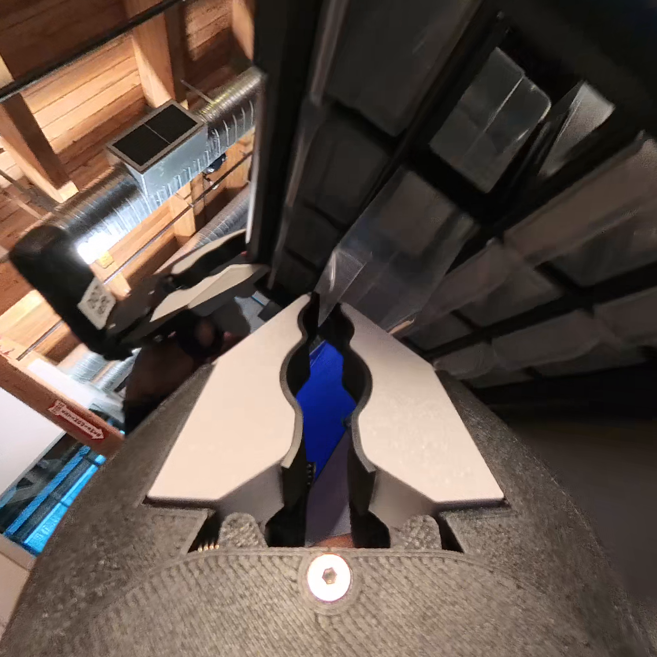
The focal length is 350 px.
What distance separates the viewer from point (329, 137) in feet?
0.47

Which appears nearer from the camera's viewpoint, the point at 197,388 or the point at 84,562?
the point at 84,562

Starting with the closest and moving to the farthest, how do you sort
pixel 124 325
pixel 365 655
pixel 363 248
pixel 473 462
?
pixel 365 655
pixel 473 462
pixel 363 248
pixel 124 325

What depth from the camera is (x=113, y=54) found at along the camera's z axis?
2787mm

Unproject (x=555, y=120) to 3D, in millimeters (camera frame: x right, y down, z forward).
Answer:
(101, -92, 158)

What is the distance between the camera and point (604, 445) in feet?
0.54

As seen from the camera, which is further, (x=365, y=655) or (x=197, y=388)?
(x=197, y=388)

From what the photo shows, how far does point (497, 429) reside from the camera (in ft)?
0.26

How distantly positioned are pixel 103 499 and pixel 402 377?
6.9 cm

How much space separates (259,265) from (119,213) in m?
2.90

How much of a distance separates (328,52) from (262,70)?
2.5 centimetres

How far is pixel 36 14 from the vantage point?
7.195ft

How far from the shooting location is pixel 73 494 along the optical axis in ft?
16.01

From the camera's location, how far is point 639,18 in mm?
70

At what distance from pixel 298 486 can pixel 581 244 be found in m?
0.11

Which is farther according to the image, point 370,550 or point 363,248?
point 363,248

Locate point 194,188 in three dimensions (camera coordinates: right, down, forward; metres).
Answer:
(-1.789, -1.866, 4.797)

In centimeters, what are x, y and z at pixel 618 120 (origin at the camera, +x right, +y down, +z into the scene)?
(7.5, -5.4, 9.2)

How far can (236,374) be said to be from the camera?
0.09 metres

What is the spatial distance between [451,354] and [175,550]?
196mm

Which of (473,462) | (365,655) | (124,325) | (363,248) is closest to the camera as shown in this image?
(365,655)

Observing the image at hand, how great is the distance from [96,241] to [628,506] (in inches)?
122.02

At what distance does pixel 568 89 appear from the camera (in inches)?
6.76
